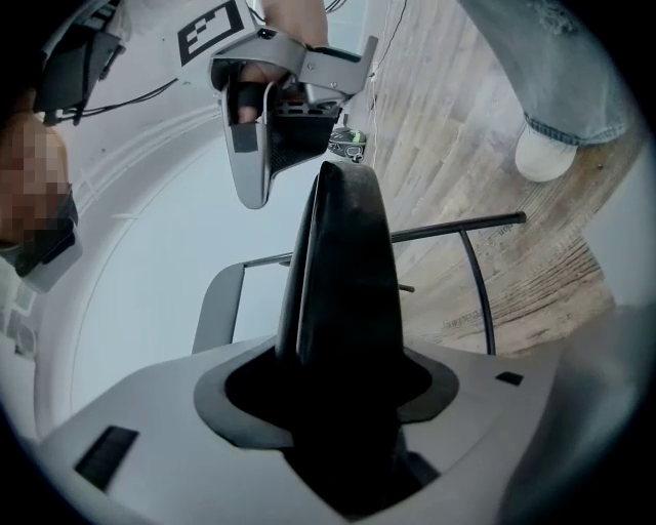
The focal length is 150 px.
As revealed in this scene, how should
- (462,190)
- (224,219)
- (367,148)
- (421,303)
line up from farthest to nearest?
(367,148) > (224,219) > (421,303) > (462,190)

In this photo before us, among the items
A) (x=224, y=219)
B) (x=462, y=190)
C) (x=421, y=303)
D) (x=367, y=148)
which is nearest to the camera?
(x=462, y=190)

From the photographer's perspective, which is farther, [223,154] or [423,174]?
[223,154]

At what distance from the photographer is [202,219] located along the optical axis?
86.2 centimetres

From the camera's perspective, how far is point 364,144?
1245 mm

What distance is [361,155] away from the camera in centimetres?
128.8

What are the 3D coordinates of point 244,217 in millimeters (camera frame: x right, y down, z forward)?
(-546, -282, 913)

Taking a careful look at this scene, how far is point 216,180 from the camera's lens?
111.1 cm

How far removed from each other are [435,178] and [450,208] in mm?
148

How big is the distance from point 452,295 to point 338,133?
1.661 m

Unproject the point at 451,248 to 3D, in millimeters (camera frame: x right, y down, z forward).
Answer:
(378, -39, 403)

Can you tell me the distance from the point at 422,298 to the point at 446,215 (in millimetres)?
303

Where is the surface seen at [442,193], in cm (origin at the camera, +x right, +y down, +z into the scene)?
(39.7, -23.8, 44.4)

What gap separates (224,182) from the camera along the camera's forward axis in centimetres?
110.9

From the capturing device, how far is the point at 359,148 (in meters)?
1.267

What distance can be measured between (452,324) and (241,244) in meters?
1.003

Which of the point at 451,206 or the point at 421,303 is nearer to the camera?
the point at 451,206

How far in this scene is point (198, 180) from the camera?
43.19 inches

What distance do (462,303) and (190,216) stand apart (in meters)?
1.522

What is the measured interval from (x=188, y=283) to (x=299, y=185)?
1068mm

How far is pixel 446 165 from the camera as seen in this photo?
40.7cm

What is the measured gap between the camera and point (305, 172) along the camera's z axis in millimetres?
1332
